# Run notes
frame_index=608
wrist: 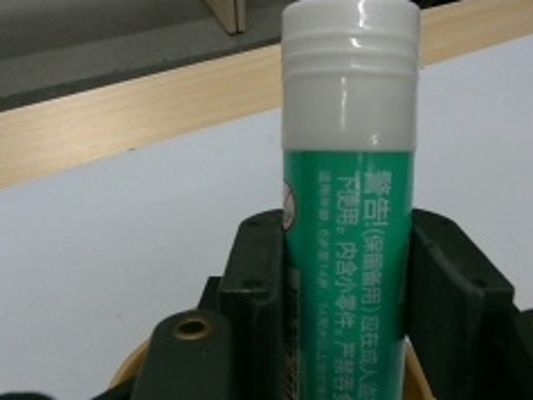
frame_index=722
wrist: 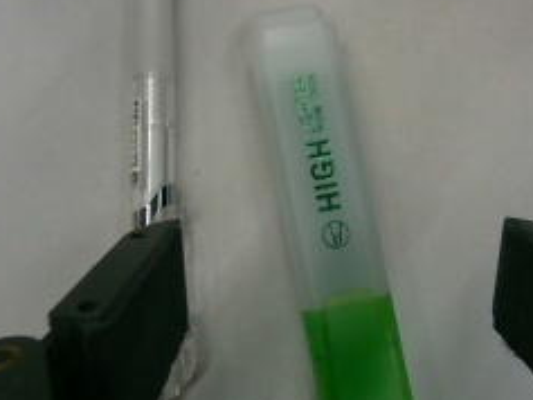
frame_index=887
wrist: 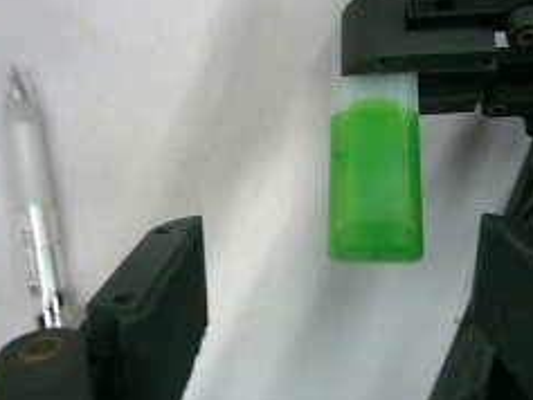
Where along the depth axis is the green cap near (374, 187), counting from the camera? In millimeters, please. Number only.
134
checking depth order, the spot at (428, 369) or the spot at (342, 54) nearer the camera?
spot at (342, 54)
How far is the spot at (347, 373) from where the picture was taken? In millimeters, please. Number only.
188
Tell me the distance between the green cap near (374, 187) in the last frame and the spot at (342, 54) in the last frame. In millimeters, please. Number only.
37
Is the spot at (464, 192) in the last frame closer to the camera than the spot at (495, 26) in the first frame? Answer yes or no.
Yes
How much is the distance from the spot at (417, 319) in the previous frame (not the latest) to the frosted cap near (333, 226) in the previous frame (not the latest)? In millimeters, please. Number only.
38
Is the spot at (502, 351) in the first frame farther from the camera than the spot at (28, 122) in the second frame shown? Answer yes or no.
No
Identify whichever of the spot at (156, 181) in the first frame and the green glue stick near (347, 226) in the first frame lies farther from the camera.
spot at (156, 181) in the first frame
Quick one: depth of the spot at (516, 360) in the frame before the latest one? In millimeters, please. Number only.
130
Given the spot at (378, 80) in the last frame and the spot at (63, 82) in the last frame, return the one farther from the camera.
spot at (63, 82) in the last frame
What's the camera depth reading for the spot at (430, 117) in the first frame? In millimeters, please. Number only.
300
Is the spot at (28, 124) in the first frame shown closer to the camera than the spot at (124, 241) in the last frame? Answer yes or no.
No
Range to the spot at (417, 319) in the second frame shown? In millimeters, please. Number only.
133
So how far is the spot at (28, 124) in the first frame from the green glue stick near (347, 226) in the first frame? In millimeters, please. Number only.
303
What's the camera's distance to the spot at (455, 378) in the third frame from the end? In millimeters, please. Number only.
68
